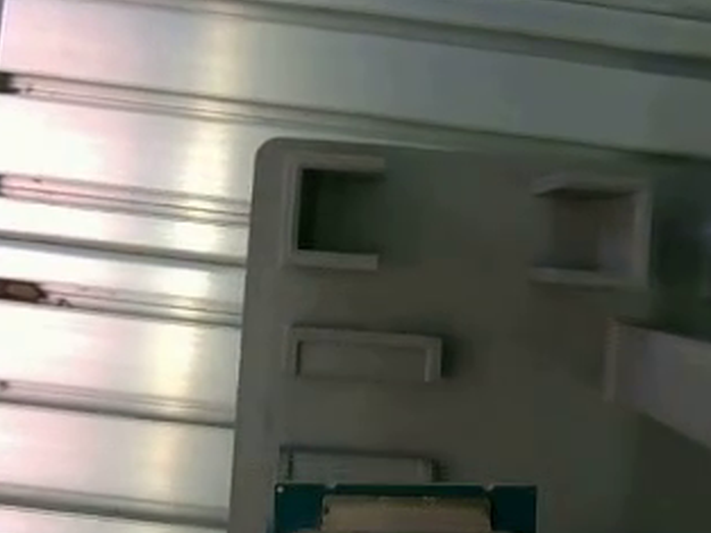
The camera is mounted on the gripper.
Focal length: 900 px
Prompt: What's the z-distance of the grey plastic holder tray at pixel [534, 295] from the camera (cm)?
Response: Approximately 34.6 cm.

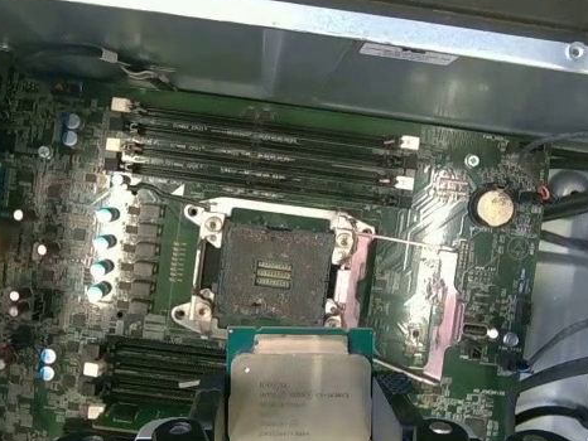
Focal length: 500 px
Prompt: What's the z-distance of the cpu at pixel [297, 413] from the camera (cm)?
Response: Approximately 15.4 cm.

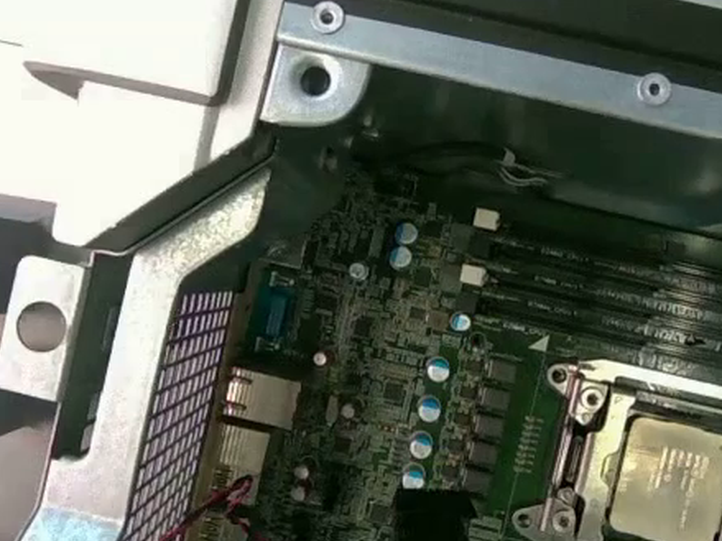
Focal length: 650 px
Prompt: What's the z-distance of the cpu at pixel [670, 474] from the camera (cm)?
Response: Approximately 23.2 cm.

